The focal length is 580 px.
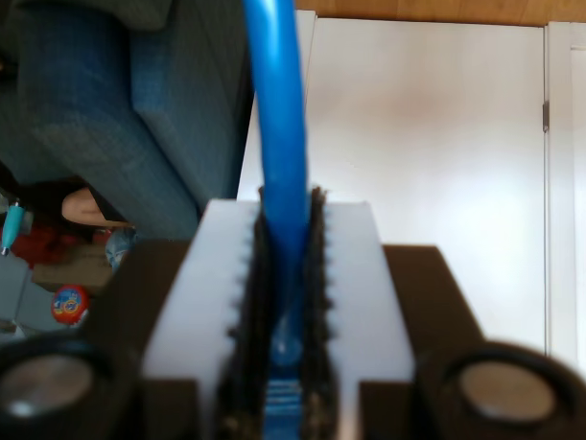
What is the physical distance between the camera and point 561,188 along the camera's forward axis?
168.5 cm

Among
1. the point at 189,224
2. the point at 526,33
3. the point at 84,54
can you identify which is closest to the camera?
the point at 84,54

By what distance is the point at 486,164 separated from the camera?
5.715 feet

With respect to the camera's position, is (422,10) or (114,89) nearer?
(114,89)

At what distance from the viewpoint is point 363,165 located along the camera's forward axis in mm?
1781

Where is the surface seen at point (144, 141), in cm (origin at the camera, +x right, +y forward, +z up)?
(-29.3, 116.0, 15.5)

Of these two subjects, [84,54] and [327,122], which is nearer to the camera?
[84,54]

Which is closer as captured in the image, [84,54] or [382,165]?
[84,54]

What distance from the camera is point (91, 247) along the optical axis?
3.68 meters

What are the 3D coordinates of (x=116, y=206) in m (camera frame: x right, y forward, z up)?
(-0.393, 1.315, 0.030)

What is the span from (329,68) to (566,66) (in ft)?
2.47

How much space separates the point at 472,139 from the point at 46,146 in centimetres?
122.7

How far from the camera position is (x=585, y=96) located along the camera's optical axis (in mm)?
1806

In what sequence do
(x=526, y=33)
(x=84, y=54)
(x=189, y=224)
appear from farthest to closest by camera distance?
(x=526, y=33) → (x=189, y=224) → (x=84, y=54)

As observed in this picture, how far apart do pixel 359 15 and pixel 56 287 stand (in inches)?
105.90

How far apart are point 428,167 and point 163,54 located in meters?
0.91

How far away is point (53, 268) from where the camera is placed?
368.4 cm

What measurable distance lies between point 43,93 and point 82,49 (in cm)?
10.6

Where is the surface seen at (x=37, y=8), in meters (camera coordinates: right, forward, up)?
(-0.444, 1.033, 0.370)

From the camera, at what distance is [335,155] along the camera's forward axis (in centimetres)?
180.2

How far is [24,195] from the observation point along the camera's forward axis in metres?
2.70

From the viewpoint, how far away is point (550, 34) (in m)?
1.92

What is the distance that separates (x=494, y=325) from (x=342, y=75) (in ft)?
3.01
